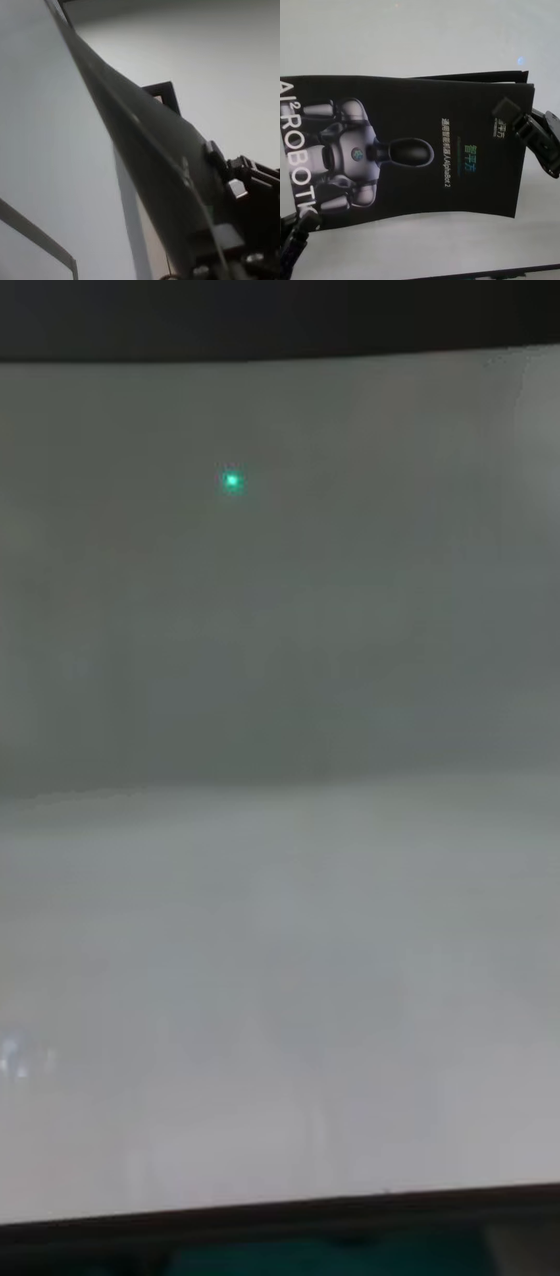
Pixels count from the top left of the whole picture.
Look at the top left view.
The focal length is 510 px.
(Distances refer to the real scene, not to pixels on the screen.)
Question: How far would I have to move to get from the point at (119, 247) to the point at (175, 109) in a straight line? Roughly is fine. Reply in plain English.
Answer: The point at (119, 247) and the point at (175, 109) sit about 1.41 m from each other.

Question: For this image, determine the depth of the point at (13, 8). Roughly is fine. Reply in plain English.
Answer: In camera coordinates, the point at (13, 8) has a depth of 0.51 m.

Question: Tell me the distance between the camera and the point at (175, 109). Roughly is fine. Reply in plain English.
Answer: Relative to the camera, the point at (175, 109) sits at a depth of 2.14 m.

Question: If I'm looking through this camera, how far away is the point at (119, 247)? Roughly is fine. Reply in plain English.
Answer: Measured from the camera, the point at (119, 247) is 0.78 m away.

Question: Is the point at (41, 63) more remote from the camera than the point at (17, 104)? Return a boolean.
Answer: true

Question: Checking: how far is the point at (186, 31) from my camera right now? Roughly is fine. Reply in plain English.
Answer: The point at (186, 31) sits 2.35 m from the camera.

